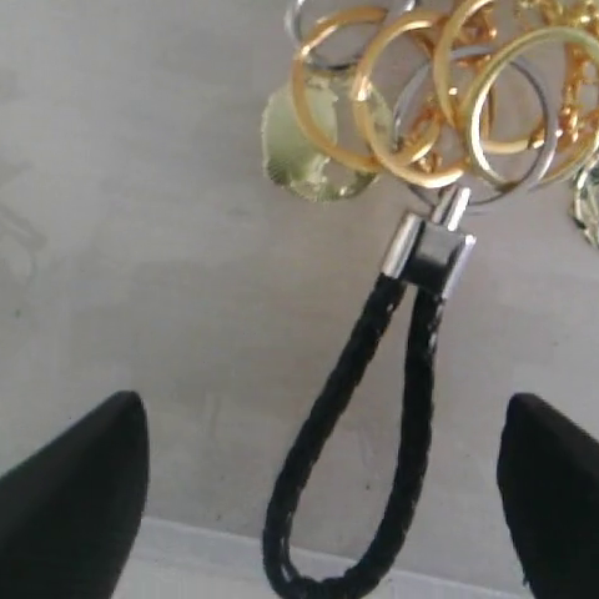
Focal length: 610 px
[request] Before grasping the dark braided strap, what lateral and vertical alignment move is needed (inches)? Reply in plain English.
[reply] 0 inches to the right and 2 inches down in the tool frame.
[request] What's the camera's distance to the dark braided strap (inches)? Tell me briefly.
[reply] Close to 6 inches.
